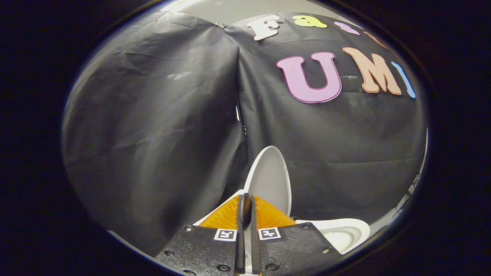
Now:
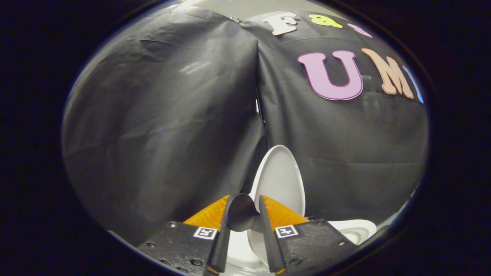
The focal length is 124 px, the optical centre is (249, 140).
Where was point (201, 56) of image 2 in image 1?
[182, 67]
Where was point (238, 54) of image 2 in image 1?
[218, 63]
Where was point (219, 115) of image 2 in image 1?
[199, 124]
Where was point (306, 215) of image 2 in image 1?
[291, 215]
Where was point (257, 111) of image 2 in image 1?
[237, 117]
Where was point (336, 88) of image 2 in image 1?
[314, 91]
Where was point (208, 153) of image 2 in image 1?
[190, 160]
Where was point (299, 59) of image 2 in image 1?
[278, 64]
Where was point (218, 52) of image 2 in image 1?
[199, 62]
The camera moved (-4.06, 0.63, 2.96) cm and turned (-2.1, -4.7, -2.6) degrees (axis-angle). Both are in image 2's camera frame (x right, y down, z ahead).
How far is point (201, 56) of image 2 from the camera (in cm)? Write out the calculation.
Same point in image 1: (182, 67)
Lens distortion: too large to triangulate
Depth ~ 33.3 cm
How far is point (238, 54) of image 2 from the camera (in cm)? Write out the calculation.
Same point in image 1: (218, 63)
Lens distortion: too large to triangulate
Depth ~ 43.6 cm
